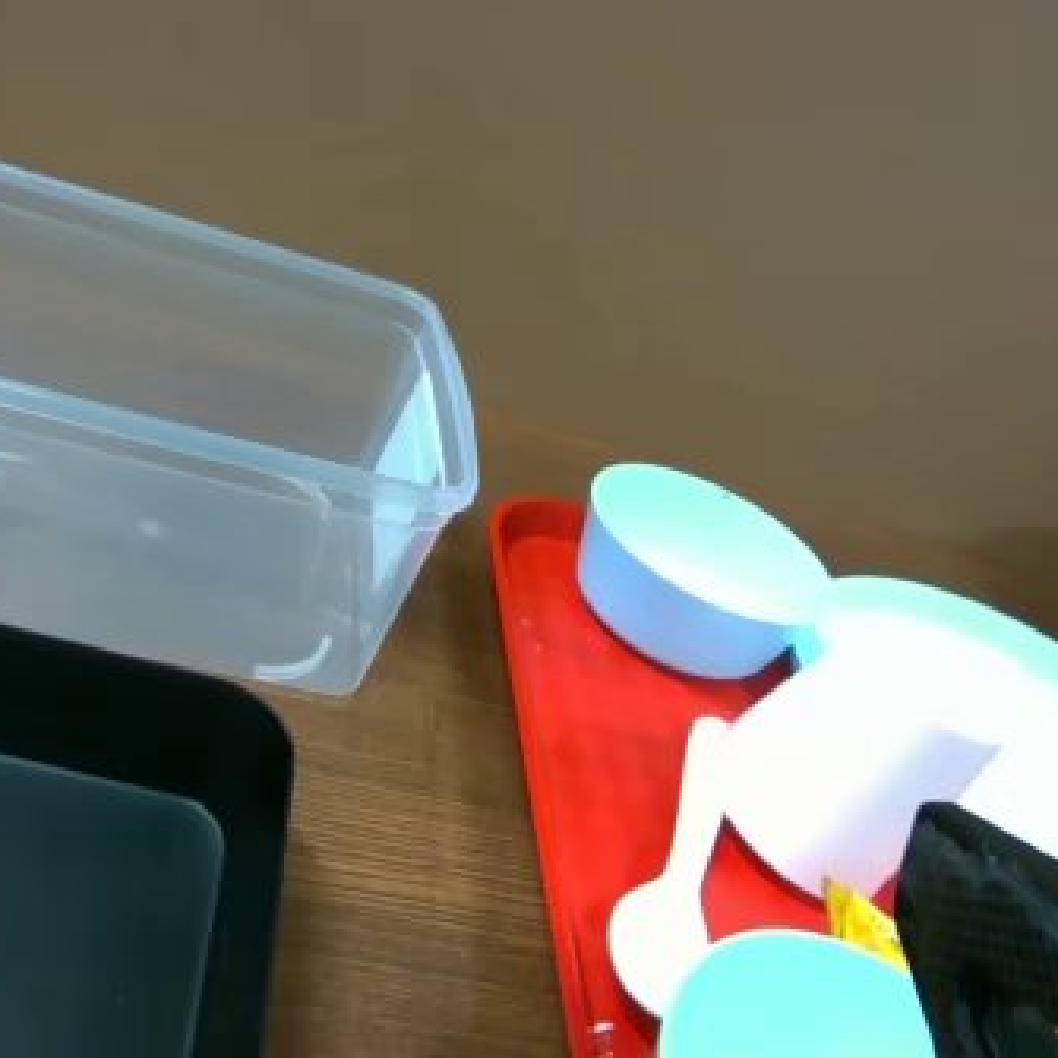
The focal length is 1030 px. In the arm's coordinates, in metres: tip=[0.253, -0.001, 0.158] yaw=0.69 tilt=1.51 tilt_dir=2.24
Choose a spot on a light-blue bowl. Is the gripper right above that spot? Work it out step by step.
Light-blue bowl: at (784, 996)
Where the gripper would land: below the picture
Offset right in the picture ≈ 0.153 m
Offset up in the picture ≈ 0.104 m
Picture right, in the arm's axes = (cos(yaw), sin(yaw)) = (cos(0.69), sin(0.69)) = (0.771, 0.637)
Picture up, in the arm's axes = (-sin(yaw), cos(yaw)) = (-0.637, 0.771)
Move = offset right × picture right + offset up × picture up = 0.153 × (0.771, 0.637) + 0.104 × (-0.637, 0.771) = (0.052, 0.178) m
Target = tip + move = (0.253, -0.001) + (0.052, 0.178) = (0.305, 0.177) m
Length of the move = √(0.052² + 0.178²) = 0.185 m
Lined up (within 0.02 m)? 0.185 ≥ 0.02, so no
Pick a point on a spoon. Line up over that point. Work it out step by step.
Spoon: at (658, 936)
Where the gripper would land: below the picture
Offset right in the picture ≈ 0.139 m
Offset up in the picture ≈ 0.142 m
Picture right, in the arm's axes = (cos(yaw), sin(yaw)) = (cos(0.69), sin(0.69)) = (0.771, 0.637)
Picture up, in the arm's axes = (-sin(yaw), cos(yaw)) = (-0.637, 0.771)
Move = offset right × picture right + offset up × picture up = 0.139 × (0.771, 0.637) + 0.142 × (-0.637, 0.771) = (0.017, 0.198) m
Target = tip + move = (0.253, -0.001) + (0.017, 0.198) = (0.270, 0.197) m
Length of the move = √(0.017² + 0.198²) = 0.199 m
Already lined up (within 0.02 m)? 0.199 ≥ 0.02, so no
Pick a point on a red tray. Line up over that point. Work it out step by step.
Red tray: at (611, 709)
Where the gripper would land: below the picture
Offset right in the picture ≈ 0.145 m
Offset up in the picture ≈ 0.255 m
Picture right, in the arm's axes = (cos(yaw), sin(yaw)) = (cos(0.69), sin(0.69)) = (0.771, 0.637)
Picture up, in the arm's axes = (-sin(yaw), cos(yaw)) = (-0.637, 0.771)
Move = offset right × picture right + offset up × picture up = 0.145 × (0.771, 0.637) + 0.255 × (-0.637, 0.771) = (-0.051, 0.289) m
Target = tip + move = (0.253, -0.001) + (-0.051, 0.289) = (0.202, 0.288) m
Length of the move = √((-0.051)² + 0.289²) = 0.293 m
Already lined up (within 0.02 m)? 0.293 ≥ 0.02, so no
